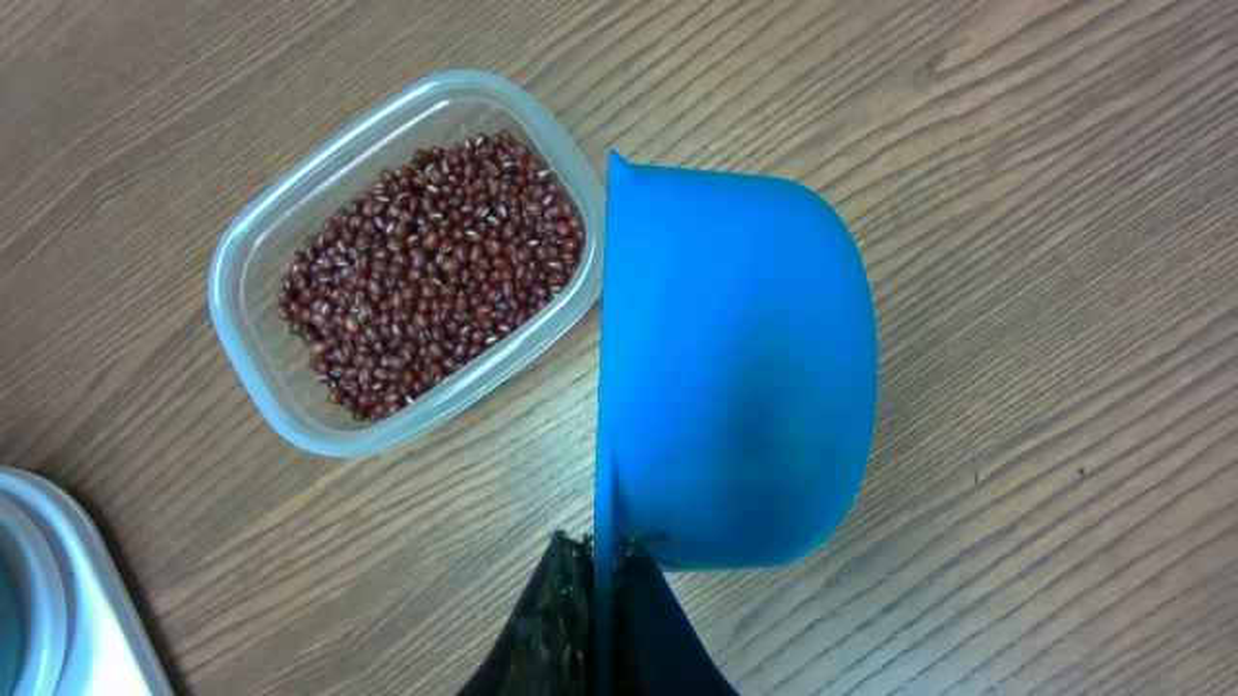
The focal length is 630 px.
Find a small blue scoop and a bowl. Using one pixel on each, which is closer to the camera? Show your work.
Small blue scoop: at (737, 395), depth ≈ 9.6 cm
Bowl: at (461, 103), depth ≈ 25.7 cm
Comparison: 9.6 < 25.7
Closer: small blue scoop
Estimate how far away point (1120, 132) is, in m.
0.282
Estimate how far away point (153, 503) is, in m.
0.330
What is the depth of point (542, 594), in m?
0.073
